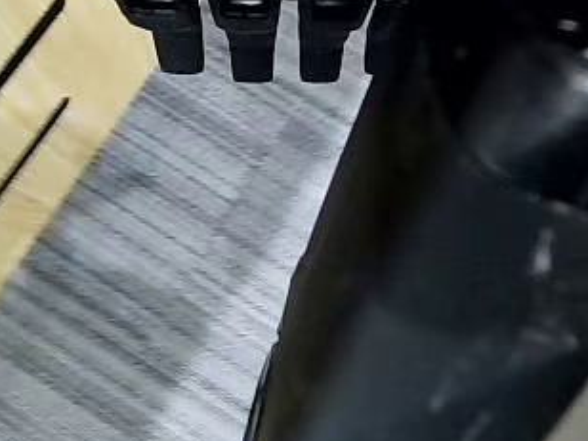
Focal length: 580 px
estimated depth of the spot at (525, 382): 6.8 cm
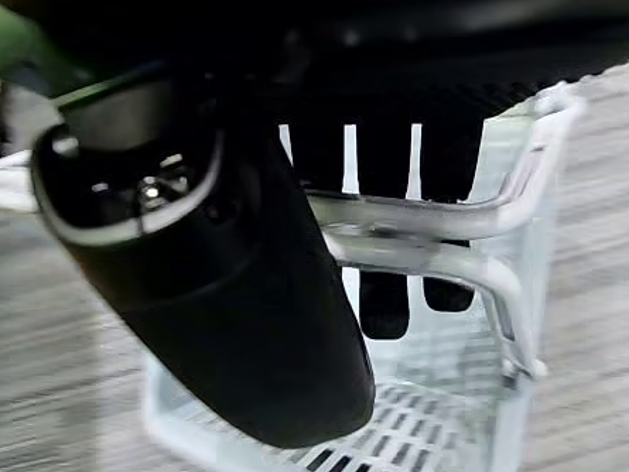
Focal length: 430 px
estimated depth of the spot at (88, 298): 78.5 cm
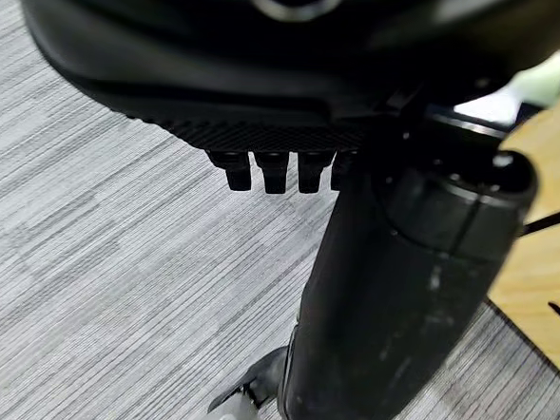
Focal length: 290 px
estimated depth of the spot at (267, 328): 57.1 cm
